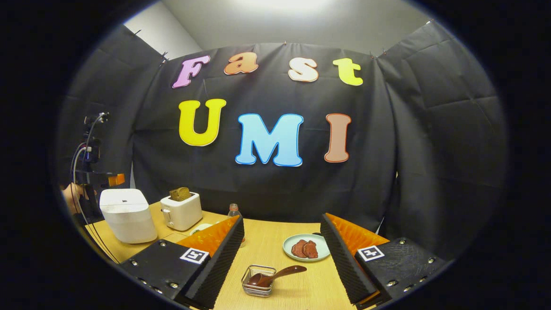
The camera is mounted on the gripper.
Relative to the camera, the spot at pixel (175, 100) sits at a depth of 795 mm.
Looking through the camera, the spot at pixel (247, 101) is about 786 mm away.
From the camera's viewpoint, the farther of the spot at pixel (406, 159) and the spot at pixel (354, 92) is the spot at pixel (354, 92).
